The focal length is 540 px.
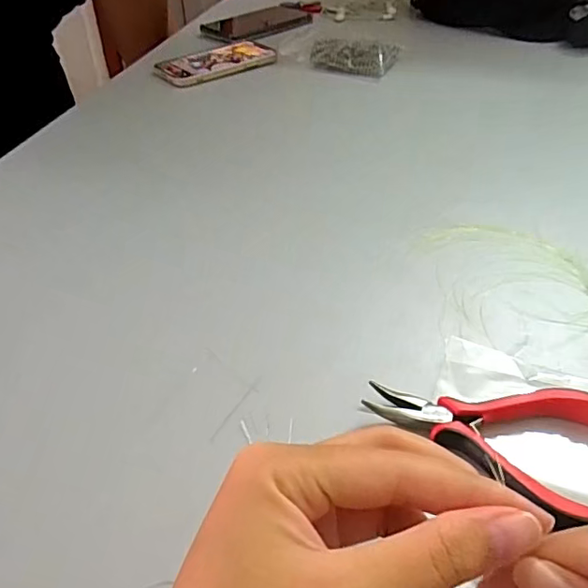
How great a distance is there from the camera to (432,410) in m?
0.268

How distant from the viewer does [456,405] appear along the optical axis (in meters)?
0.267

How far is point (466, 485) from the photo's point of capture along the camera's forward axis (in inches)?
5.91

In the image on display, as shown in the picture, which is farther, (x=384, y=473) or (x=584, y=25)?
(x=584, y=25)

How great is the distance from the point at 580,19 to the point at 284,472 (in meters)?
0.828

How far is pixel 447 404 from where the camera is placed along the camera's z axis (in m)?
0.271

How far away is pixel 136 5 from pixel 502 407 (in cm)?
72.7

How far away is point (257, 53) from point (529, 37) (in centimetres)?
39.1

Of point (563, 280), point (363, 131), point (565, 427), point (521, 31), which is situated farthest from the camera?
point (521, 31)

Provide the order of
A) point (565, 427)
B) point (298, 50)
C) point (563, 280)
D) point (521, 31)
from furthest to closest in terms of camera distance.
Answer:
point (521, 31)
point (298, 50)
point (563, 280)
point (565, 427)

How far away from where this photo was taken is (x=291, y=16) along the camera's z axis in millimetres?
819

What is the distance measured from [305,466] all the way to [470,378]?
6.42 inches

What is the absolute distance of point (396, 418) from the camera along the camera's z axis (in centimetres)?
26.8

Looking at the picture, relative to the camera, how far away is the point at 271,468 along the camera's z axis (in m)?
0.149

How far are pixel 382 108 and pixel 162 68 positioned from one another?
0.263m

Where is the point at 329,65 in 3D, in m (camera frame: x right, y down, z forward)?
(0.043, -0.278, 0.653)

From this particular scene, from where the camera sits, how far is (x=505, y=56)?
70.9 centimetres

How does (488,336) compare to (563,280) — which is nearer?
(488,336)

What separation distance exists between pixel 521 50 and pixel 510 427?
622 mm

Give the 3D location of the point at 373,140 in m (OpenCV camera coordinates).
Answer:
(0.092, -0.178, 0.624)

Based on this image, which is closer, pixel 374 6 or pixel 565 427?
pixel 565 427

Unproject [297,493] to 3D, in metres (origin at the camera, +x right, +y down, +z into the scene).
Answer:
(0.001, 0.055, 0.148)

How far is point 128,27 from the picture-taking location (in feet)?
2.484
